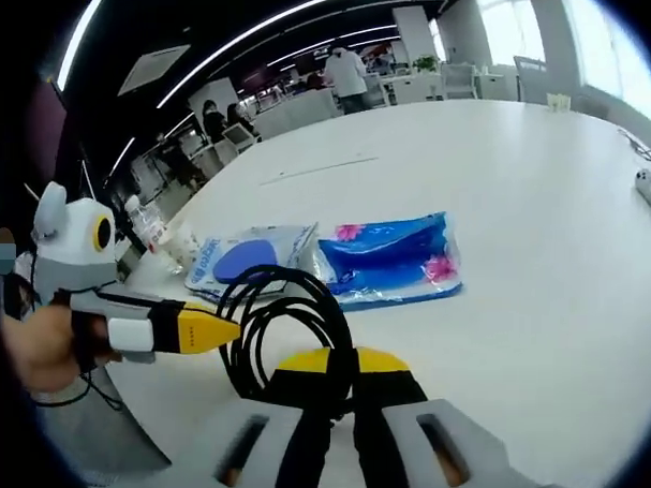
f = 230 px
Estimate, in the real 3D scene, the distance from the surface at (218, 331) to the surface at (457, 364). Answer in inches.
6.8 inches.

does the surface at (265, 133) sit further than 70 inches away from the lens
No.

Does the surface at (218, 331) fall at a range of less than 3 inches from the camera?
No.

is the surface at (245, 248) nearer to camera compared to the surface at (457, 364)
No.

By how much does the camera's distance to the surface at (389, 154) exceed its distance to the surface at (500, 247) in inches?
9.5 inches.

